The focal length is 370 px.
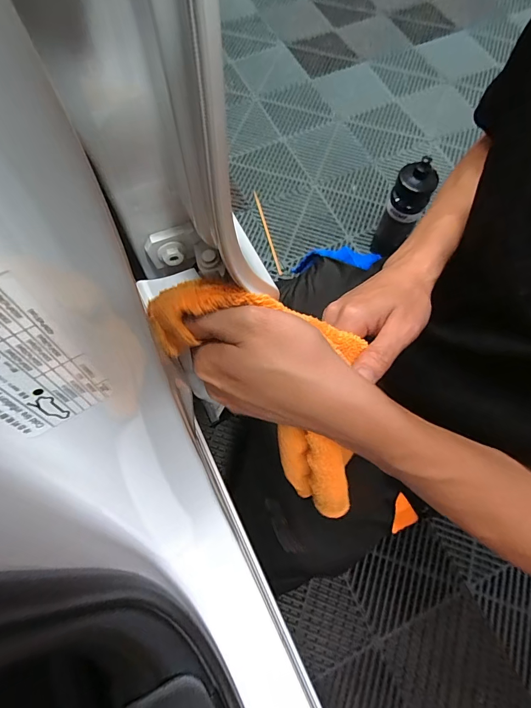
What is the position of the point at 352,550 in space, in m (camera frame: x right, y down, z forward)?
(0.115, 0.258, 0.485)

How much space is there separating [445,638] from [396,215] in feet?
2.74

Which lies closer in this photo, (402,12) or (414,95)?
(414,95)

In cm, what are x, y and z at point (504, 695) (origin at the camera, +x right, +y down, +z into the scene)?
(41.7, 59.6, 64.4)

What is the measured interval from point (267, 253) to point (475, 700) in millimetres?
996

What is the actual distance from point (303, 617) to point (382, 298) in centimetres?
65.4

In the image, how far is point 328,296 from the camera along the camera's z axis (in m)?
0.59

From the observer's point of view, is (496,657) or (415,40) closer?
(496,657)

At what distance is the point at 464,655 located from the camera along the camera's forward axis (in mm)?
662

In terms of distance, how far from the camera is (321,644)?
0.67m

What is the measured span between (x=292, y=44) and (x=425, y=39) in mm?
483

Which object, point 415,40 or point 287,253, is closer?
point 287,253

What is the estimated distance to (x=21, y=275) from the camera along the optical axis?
10.7cm

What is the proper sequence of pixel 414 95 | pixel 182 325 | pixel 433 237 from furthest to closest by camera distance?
1. pixel 414 95
2. pixel 433 237
3. pixel 182 325

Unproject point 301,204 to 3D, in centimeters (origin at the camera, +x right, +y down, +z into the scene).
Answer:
(10.0, -41.2, 102.3)

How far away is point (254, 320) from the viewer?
222 millimetres

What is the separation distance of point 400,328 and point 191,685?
0.32 meters

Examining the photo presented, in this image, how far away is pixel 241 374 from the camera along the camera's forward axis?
0.752 ft

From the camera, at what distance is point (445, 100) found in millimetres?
1189

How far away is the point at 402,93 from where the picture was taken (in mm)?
1189

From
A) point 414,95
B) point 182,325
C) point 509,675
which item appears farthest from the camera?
point 414,95

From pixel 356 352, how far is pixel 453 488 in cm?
11.6

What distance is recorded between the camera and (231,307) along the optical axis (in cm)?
22.8
